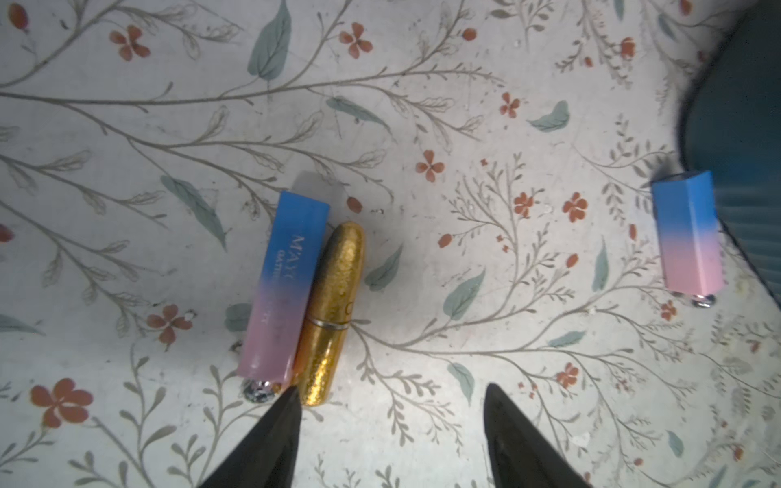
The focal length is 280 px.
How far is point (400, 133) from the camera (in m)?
0.132
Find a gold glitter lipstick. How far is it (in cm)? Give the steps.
Position in the image: (337, 278)
Edges: (305, 404), (352, 222)
Apparent size = √((352 − 305)² + (404 − 222)²) = 188 px
Physical size ≈ 7.5 cm
Distance = focal length × physical size / apparent size = 280 × 7.5 / 188 = 11.2 cm
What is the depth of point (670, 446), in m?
0.197
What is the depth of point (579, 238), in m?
0.163
